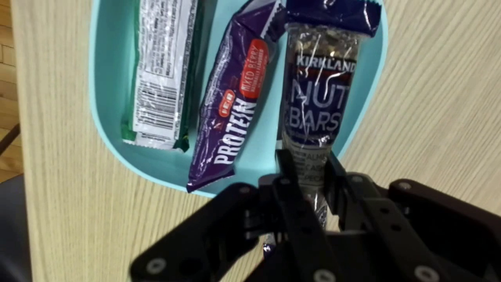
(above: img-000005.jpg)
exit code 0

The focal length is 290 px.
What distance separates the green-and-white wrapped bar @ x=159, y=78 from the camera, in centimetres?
18.3 centimetres
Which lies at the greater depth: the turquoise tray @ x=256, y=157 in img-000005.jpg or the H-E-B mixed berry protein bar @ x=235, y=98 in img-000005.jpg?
the turquoise tray
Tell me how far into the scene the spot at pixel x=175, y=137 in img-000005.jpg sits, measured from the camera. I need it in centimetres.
20.7 centimetres
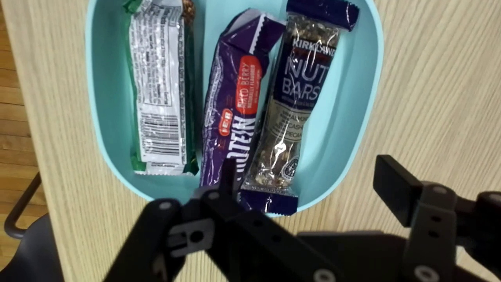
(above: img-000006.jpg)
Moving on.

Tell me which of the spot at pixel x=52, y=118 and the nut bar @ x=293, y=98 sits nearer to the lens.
the nut bar @ x=293, y=98
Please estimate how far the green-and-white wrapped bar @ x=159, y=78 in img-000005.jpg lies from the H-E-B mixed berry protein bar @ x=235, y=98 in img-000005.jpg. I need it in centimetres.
5.0 centimetres
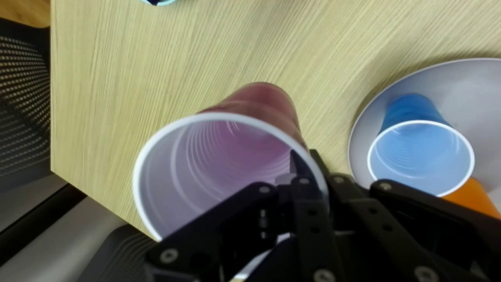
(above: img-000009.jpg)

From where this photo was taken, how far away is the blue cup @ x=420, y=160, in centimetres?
34.1 centimetres
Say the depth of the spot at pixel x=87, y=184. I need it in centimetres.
77.1 centimetres
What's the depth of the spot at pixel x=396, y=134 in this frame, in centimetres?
38.6 centimetres
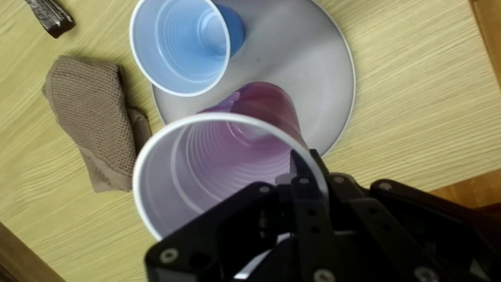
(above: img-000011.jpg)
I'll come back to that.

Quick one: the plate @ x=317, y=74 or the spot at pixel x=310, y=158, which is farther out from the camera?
the plate @ x=317, y=74
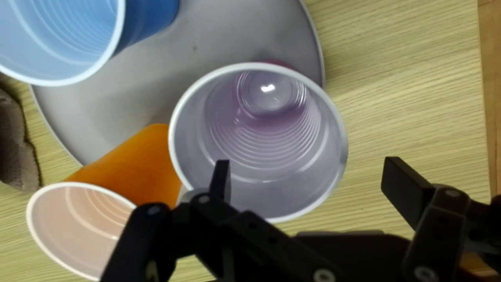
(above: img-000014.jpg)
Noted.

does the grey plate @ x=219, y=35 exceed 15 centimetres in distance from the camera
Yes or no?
yes
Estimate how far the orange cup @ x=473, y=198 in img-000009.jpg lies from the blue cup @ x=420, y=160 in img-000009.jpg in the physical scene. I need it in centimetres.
8.7 centimetres
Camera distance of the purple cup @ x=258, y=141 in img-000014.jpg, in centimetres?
23.7 centimetres
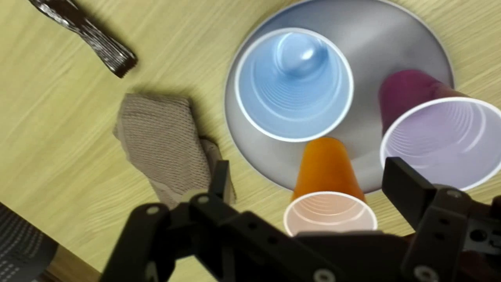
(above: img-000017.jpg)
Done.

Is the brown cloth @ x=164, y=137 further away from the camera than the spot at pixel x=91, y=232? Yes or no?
no
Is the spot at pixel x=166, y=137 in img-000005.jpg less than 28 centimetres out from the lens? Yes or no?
yes
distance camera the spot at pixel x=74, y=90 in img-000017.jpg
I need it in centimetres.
41.5 centimetres
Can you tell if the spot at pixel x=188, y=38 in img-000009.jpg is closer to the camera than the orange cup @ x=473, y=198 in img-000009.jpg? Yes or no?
no
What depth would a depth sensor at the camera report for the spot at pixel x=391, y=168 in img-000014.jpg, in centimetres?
15.0 centimetres
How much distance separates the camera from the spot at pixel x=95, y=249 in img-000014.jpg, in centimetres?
22.3 centimetres
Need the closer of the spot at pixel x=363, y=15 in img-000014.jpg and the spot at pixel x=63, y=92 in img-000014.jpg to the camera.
the spot at pixel x=363, y=15 in img-000014.jpg
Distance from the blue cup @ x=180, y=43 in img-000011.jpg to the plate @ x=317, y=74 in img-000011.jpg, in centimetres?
16.5 centimetres
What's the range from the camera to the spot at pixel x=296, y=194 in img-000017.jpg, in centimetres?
29.0 centimetres
